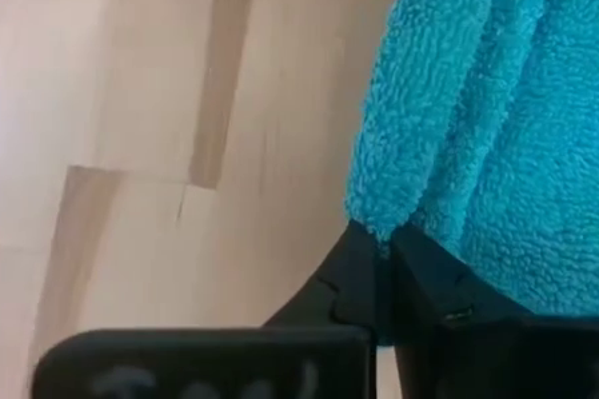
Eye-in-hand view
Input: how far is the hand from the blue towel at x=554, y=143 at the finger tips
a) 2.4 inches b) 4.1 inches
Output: a)
